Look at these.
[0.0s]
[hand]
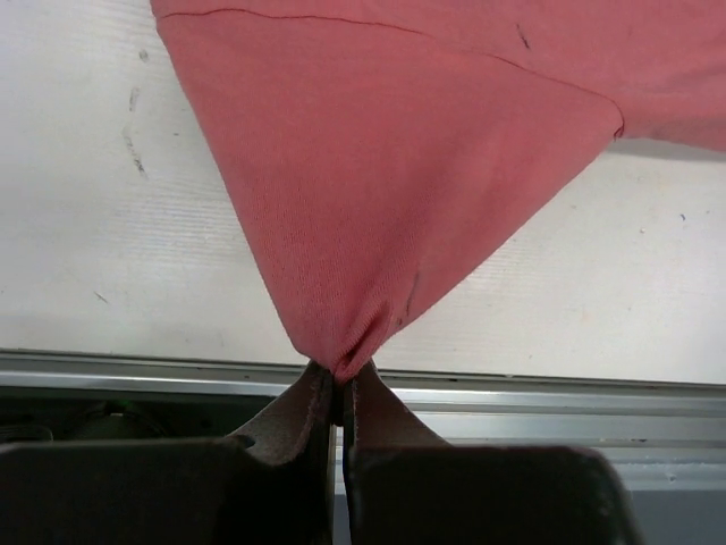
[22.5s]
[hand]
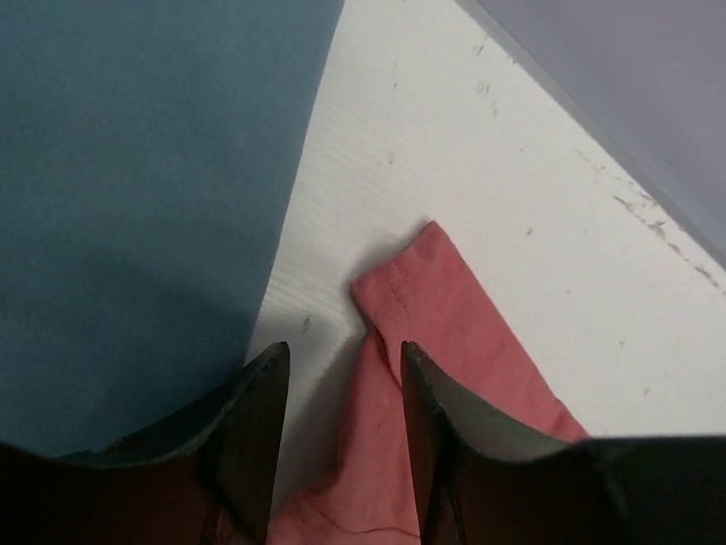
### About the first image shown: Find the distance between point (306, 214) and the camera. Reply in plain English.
It's 241 mm away.

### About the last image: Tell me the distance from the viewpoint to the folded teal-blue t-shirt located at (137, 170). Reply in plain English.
That's 111 mm.

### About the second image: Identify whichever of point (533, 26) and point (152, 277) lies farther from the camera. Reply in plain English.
Point (533, 26) is further away.

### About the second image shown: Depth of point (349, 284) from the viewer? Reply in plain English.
Close to 175 mm.

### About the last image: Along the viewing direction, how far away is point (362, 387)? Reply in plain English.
Somewhere near 173 mm.

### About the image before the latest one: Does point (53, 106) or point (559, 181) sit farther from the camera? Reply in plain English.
Farther: point (559, 181)

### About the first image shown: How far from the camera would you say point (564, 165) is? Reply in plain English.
272 mm from the camera.

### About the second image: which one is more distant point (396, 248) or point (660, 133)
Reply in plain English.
The farther one is point (660, 133).

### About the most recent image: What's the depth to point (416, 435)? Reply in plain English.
Roughly 106 mm.

